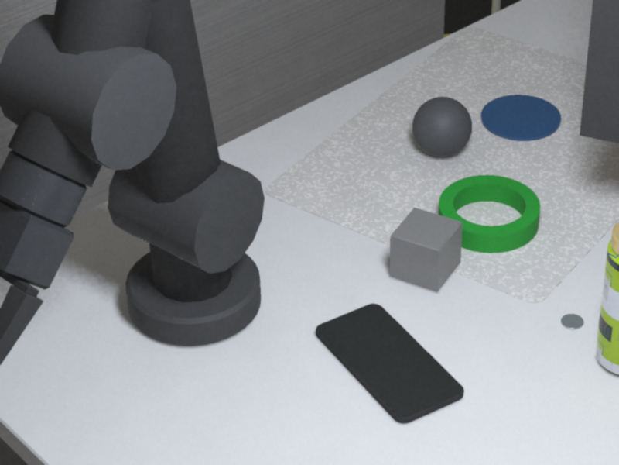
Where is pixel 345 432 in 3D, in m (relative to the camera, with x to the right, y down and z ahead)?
(0.033, 0.181, 1.439)

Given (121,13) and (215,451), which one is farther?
(215,451)

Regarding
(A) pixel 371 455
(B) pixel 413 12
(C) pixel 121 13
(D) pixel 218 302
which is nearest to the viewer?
(C) pixel 121 13

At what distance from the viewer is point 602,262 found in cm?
162.9

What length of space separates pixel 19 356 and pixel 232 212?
25.4 cm

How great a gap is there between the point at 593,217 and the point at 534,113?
20.2cm

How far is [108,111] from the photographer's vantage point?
4.165 ft

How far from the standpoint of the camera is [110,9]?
127.2cm

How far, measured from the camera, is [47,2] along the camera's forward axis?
6.260ft

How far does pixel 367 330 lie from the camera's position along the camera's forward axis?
1.54 m

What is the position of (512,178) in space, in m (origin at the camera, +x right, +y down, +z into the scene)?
(0.223, -0.059, 1.748)

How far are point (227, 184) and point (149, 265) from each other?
16.9 centimetres

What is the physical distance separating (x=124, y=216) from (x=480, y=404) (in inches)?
14.76

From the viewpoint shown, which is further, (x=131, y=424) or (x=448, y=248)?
(x=448, y=248)

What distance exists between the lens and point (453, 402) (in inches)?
57.65

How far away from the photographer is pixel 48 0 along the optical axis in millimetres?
1907

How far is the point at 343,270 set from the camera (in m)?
1.63
